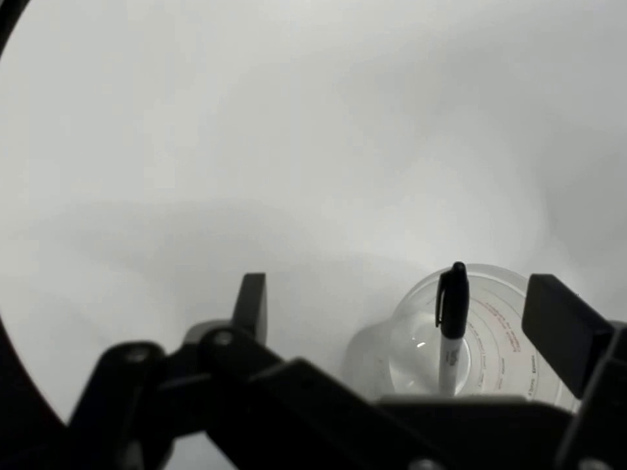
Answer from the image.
As seen in the photo, which lies farther from the camera: pixel (602, 323) or pixel (407, 147)? Reply in plain English. Answer: I'd go with pixel (407, 147).
What's the depth of pixel (400, 115) in this frame? I need it in inches. Reply in plain English. Answer: Looks like 14.8 inches.
Depth estimate for pixel (11, 313), please. I need it in inches. Reply in plain English. Answer: 12.9 inches from the camera.
Checking: how far is pixel (407, 147) from pixel (400, 115)? I need it in inches. Reply in plain English. Answer: They're about 1.1 inches apart.
